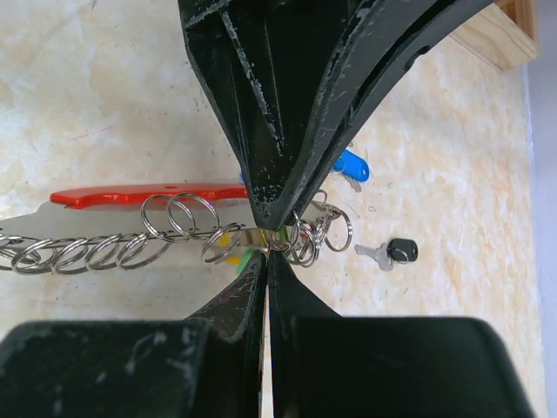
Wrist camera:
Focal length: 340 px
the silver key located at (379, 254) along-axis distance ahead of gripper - 9.3 centimetres
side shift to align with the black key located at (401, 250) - right: 12.2 centimetres
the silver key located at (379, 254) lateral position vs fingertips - right: 9.9 centimetres
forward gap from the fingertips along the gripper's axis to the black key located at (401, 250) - 10.1 centimetres
